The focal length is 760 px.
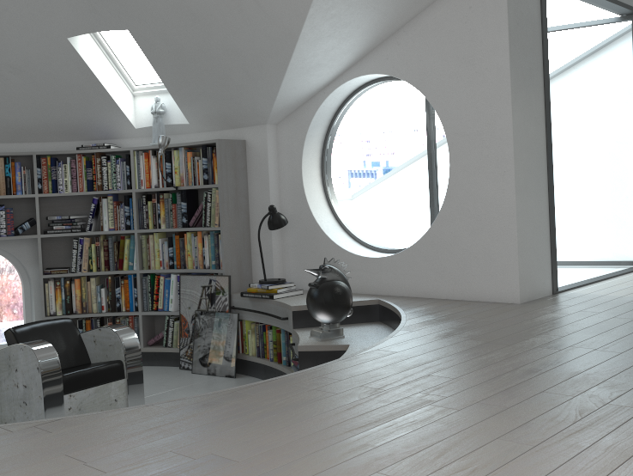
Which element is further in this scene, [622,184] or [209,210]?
[622,184]

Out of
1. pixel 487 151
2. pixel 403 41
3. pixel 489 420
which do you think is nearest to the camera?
pixel 489 420

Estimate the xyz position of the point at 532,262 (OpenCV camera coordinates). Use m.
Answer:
(1.54, 0.17, 5.53)

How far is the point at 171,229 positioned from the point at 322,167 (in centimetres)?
151

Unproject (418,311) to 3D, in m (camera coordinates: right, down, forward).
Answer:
(0.69, 0.50, 5.23)

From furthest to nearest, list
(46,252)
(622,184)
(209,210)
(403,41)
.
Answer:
(622,184) > (46,252) > (209,210) > (403,41)

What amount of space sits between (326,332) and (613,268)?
3.48m

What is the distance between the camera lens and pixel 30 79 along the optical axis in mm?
6492

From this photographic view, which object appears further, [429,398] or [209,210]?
[209,210]

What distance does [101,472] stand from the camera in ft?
7.57

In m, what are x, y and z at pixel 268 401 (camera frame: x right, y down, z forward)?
(-0.19, 0.65, 3.06)

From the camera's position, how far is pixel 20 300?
32.3 meters

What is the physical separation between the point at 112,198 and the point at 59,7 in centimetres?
192

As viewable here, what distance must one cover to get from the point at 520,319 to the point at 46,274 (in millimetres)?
4401

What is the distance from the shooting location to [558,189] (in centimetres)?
2842

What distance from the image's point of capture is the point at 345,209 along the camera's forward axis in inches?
1047

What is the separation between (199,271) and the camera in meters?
6.84

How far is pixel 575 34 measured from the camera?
39.2m

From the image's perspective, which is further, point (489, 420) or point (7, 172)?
point (7, 172)

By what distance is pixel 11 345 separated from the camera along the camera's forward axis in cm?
486

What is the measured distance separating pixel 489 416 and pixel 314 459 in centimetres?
73

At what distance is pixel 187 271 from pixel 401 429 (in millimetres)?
4519

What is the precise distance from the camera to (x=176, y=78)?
21.1 feet
